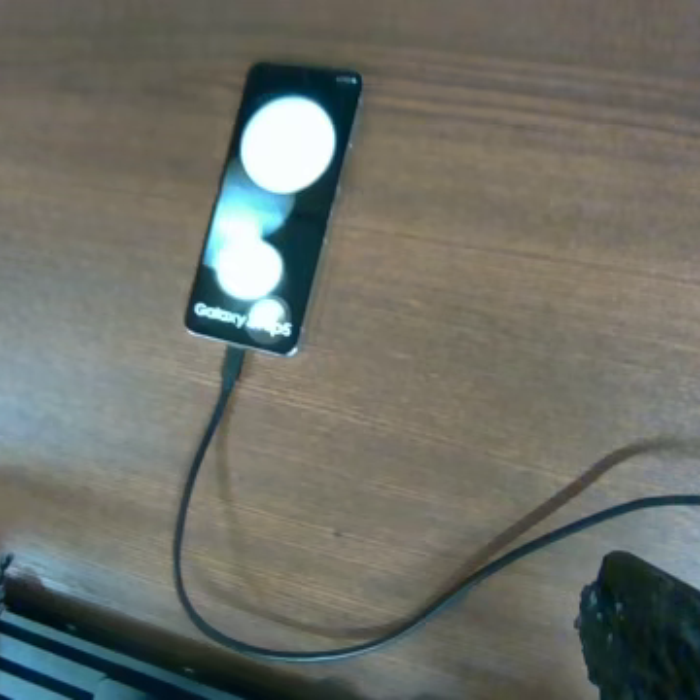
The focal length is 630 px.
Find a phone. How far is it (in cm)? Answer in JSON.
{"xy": [251, 290], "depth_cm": 35.7}
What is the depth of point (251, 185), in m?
0.36
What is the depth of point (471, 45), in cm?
34.4
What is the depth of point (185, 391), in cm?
36.7
